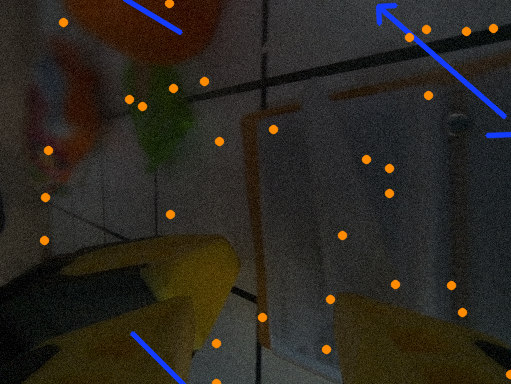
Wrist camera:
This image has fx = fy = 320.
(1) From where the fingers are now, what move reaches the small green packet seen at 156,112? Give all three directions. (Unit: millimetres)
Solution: left by 58; up by 36; forward by 109
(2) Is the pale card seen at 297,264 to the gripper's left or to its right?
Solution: right
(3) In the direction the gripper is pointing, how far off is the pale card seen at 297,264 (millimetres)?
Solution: 24
